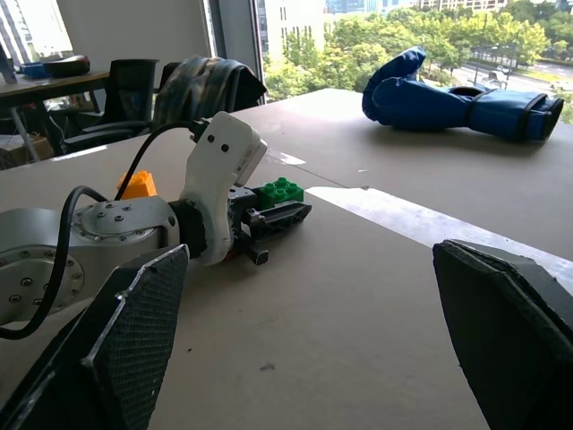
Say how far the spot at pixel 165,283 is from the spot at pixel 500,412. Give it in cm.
Approx. 7.7 cm
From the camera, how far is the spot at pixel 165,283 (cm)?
Approx. 8.5 cm
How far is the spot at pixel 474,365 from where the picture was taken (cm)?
Approx. 7.8 cm
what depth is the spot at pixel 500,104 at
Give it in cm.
Approx. 49.8 cm
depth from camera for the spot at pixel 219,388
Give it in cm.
Approx. 20.2 cm
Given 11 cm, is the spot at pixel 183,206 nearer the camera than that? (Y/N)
N
